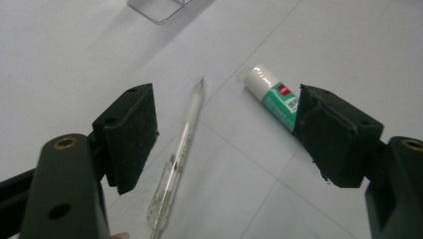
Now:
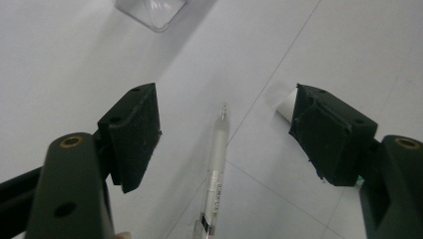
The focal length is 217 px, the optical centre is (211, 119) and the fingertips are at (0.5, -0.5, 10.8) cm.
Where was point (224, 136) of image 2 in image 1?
[199, 99]
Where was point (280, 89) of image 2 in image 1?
[249, 72]
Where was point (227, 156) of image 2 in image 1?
[201, 117]
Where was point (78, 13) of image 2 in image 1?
[96, 6]
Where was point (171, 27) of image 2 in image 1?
[169, 21]
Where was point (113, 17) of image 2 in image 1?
[124, 11]
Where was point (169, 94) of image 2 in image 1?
[158, 68]
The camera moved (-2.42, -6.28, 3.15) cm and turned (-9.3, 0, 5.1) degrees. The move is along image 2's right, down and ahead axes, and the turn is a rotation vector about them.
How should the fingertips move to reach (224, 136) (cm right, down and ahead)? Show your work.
Match in image 1: (199, 99)
Lens distortion: small
Corrected for the turn = (199, 99) rotated by (9.3, 0, -5.1) degrees = (195, 64)
Shift in y = 64 - 136 = -72 px
Pixels from centre = 64 - 119 = -55 px
Depth = (focal length * move down - pixels from centre * move ahead) / shift = (217 * (-6.28) - (-55) * 3.15) / (-72) = (-1362.76 - (-173.25)) / (-72) = -1189.51 / (-72) = 16.5 cm
Right of the camera = (x - centre x) * depth / focal length = (224 - 211) * 16.5 / 217 = 1.0 cm
Down from the camera = (y - centre y) * depth / focal length = (136 - 119) * 16.5 / 217 = 1.3 cm
From the fingertips = (right, down, depth) - fingertips = (1.0, 1.3, 16.5) - (0.5, -0.5, 10.8) = (0.5, 1.8, 5.7) cm
Between the fingers? no
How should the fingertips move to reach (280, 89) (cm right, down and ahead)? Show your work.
Match in image 1: (249, 72)
Lens distortion: small
Corrected for the turn = (249, 72) rotated by (9.3, 0, -5.1) degrees = (245, 30)
Shift in y = 30 - 89 = -59 px
Pixels from centre = 30 - 119 = -89 px
Depth = (focal length * move down - pixels from centre * move ahead) / shift = (217 * (-6.28) - (-89) * 3.15) / (-59) = (-1362.76 - (-280.35)) / (-59) = -1082.41 / (-59) = 18.3 cm
Right of the camera = (x - centre x) * depth / focal length = (280 - 211) * 18.3 / 217 = 5.8 cm
Down from the camera = (y - centre y) * depth / focal length = (89 - 119) * 18.3 / 217 = -2.5 cm
From the fingertips = (right, down, depth) - fingertips = (5.8, -2.5, 18.3) - (0.5, -0.5, 10.8) = (5.3, -2.0, 7.5) cm
Between the fingers? no
